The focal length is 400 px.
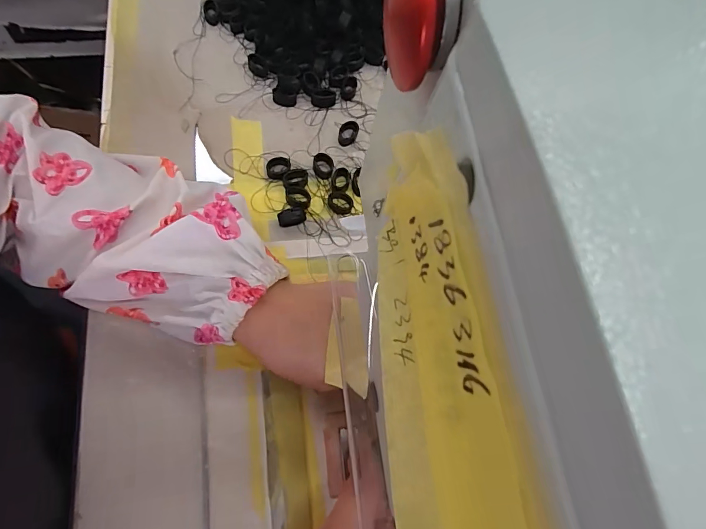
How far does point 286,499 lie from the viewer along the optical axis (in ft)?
0.83

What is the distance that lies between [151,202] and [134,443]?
15.5 cm

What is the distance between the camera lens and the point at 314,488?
256 mm

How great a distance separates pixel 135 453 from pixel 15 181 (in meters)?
0.18

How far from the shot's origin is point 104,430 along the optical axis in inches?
9.91

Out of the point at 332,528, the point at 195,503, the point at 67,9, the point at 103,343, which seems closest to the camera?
the point at 332,528

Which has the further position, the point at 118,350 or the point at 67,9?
the point at 67,9

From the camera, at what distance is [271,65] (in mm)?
355

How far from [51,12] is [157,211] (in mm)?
578

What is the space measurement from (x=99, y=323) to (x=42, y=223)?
0.09 meters

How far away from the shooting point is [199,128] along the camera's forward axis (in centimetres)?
33.0

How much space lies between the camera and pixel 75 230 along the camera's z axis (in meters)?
0.23

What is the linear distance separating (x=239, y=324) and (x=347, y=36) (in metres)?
0.28

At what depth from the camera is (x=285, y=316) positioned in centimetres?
24.2

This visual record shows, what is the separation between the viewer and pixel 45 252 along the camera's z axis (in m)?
0.23

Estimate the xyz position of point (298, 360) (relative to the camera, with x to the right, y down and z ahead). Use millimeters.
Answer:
(-34, 57, 238)

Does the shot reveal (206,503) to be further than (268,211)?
No

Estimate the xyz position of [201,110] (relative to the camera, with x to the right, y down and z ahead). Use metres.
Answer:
(-0.131, -0.132, 0.337)

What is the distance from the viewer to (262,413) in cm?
26.5

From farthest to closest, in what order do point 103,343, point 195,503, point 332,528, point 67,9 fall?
point 67,9
point 103,343
point 195,503
point 332,528

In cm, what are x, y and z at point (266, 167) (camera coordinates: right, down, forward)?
(-7.1, -7.9, 32.2)

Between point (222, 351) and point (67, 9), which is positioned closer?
point (222, 351)

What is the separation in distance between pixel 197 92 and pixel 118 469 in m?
0.29
